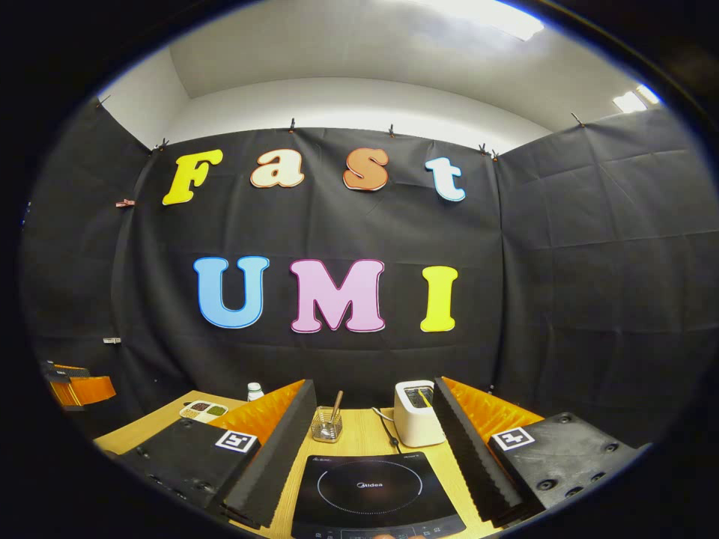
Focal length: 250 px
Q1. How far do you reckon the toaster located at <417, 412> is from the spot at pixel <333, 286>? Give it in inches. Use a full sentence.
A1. The distance separating the toaster located at <417, 412> and the spot at pixel <333, 286> is roughly 23.7 inches.

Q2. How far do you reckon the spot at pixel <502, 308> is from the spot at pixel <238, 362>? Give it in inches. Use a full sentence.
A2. The distance separating the spot at pixel <502, 308> and the spot at pixel <238, 362> is roughly 48.1 inches.

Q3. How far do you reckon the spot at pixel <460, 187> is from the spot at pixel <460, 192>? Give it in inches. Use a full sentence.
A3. The distance separating the spot at pixel <460, 187> and the spot at pixel <460, 192> is roughly 1.7 inches.

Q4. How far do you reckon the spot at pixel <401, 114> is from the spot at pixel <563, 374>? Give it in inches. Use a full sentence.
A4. The distance separating the spot at pixel <401, 114> and the spot at pixel <563, 374> is roughly 72.6 inches.

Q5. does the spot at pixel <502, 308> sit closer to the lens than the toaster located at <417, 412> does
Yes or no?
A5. no

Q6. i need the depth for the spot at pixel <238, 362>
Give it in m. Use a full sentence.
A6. The spot at pixel <238, 362> lies at roughly 0.843 metres from the camera.

